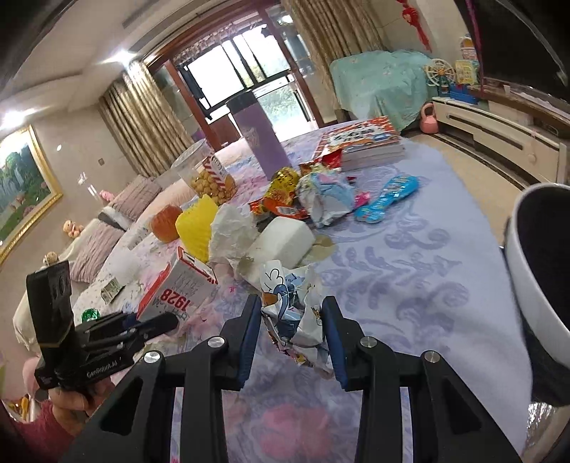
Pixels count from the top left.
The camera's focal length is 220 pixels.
Question: Which lies at the greater depth: point 345,191 or point 422,306?
Answer: point 345,191

Question: Is point 218,105 or point 371,271 the nearer one?
Answer: point 371,271

Question: What distance separates point 140,135 from the camera? Use cm. Roughly is fine.
Answer: 215

Question: For this image, determine the depth of point 255,163. Use cm. Roughly is fine.
Answer: 63

